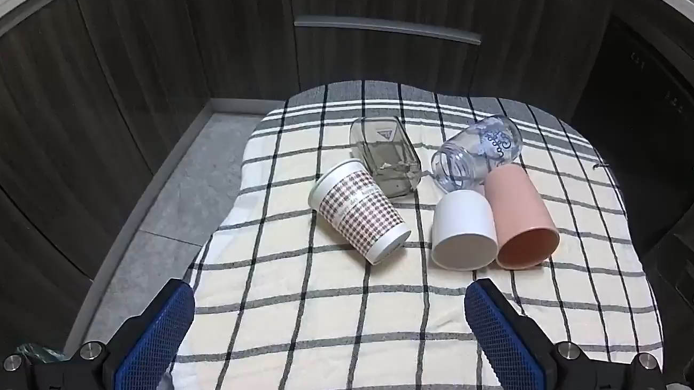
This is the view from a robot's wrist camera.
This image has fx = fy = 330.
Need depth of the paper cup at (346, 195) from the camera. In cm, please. 31.6
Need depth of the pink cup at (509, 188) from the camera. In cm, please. 31.9
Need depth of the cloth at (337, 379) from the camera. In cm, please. 25.5
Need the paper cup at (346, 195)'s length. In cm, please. 10.0
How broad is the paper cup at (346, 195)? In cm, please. 5.8
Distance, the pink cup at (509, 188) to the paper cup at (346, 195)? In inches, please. 7.1
